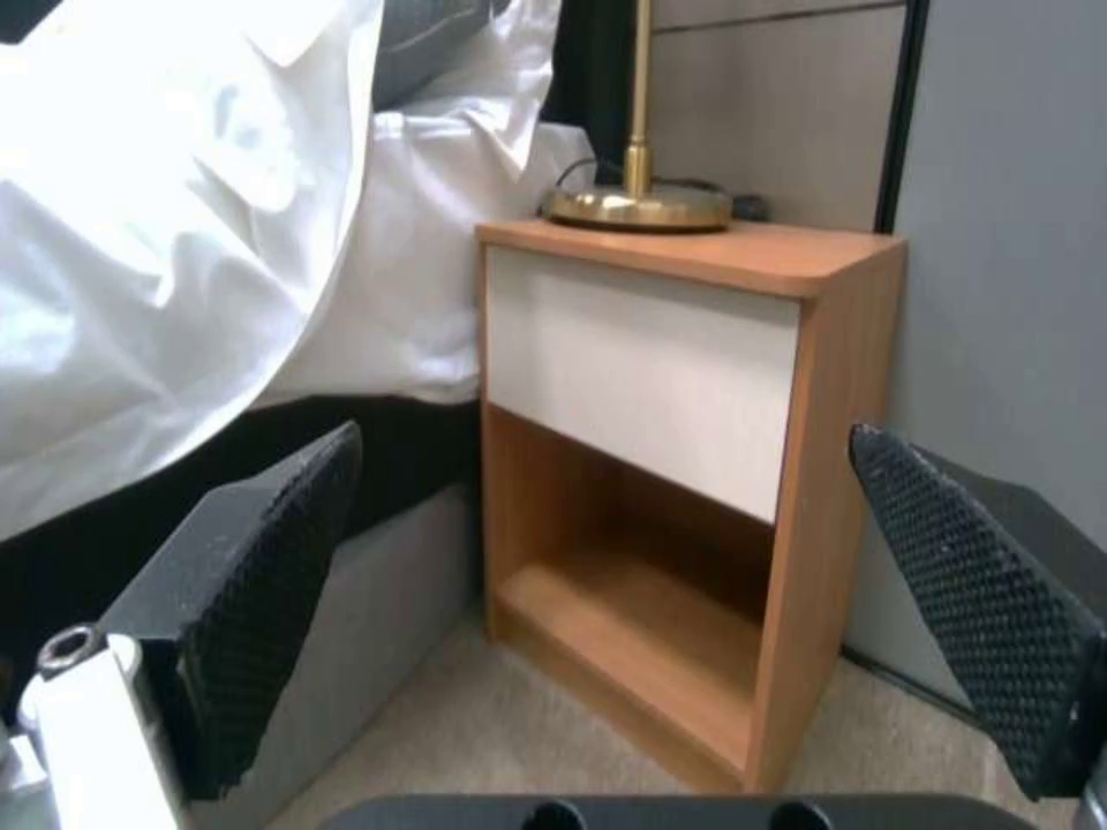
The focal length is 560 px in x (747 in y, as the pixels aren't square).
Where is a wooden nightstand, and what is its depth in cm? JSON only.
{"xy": [692, 461], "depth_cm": 52.9}
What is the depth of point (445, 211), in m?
0.628
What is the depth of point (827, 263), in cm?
48.3
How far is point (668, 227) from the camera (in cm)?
60.4
